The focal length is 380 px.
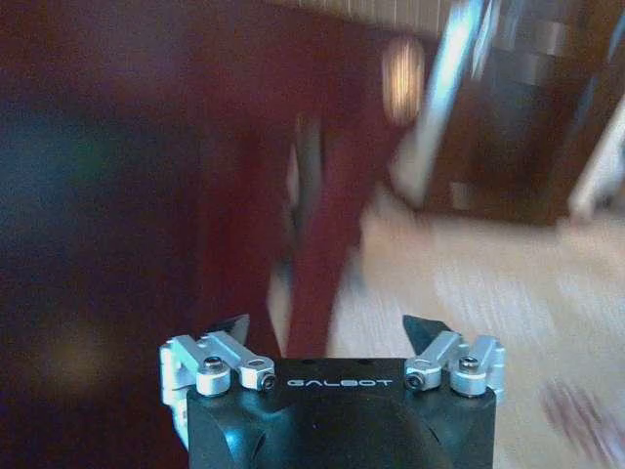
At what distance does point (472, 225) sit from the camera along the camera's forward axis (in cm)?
194.7

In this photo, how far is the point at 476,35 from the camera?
1520 mm

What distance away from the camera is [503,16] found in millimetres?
1519

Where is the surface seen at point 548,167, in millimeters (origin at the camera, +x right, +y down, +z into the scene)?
(1206, -348, 1902)

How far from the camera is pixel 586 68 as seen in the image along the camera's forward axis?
1664 mm

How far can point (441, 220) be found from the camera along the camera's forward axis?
1.94m

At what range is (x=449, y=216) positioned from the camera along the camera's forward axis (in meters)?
1.95

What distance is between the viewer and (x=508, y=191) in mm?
1937

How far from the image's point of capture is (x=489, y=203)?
75.98 inches

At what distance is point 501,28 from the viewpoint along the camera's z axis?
153.8cm
